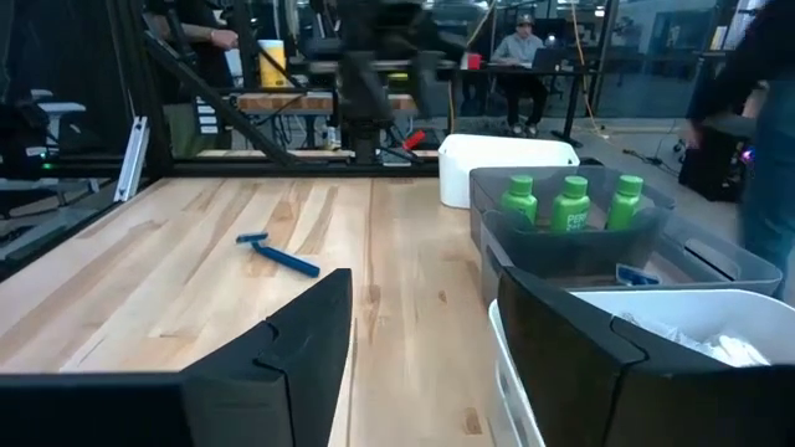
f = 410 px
### Looking down from my wrist, is the green Pert bottle at (519, 200) off to my left?
No

### Along the approach direction, how far must the gripper still advance to reach the green Pert bottle at (519, 200)?
30.1 cm

